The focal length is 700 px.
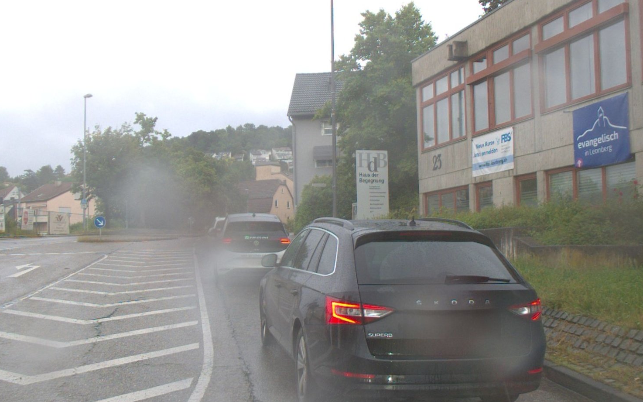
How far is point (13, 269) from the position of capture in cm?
1924

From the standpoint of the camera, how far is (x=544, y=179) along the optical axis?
19750 millimetres

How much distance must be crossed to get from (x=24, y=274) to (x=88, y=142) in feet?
130

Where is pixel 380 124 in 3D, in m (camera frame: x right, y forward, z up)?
(2.49, 29.81, 3.08)

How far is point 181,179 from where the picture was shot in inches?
2624

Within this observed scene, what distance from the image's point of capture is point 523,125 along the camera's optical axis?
68.0 ft

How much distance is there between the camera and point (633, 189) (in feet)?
51.7

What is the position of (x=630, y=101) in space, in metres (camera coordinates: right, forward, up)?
(7.13, 16.59, 2.20)

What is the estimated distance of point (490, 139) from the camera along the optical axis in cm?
2239

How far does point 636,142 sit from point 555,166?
3.05m

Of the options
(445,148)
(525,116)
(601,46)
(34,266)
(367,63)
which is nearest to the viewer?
(601,46)

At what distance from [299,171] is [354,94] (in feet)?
49.9

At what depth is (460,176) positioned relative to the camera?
952 inches

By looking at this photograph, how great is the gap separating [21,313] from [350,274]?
25.7 ft

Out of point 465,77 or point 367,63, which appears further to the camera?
point 367,63

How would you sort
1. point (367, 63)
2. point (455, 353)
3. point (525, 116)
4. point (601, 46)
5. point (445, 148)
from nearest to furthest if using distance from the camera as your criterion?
1. point (455, 353)
2. point (601, 46)
3. point (525, 116)
4. point (445, 148)
5. point (367, 63)

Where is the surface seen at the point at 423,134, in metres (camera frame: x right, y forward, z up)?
(3.88, 27.01, 2.41)

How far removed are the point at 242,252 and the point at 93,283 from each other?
12.3ft

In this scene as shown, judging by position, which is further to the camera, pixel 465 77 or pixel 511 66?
pixel 465 77

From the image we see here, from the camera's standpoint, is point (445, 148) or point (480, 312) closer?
point (480, 312)

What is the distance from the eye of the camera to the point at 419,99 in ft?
89.5

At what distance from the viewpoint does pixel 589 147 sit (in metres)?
18.0

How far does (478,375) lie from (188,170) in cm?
7122
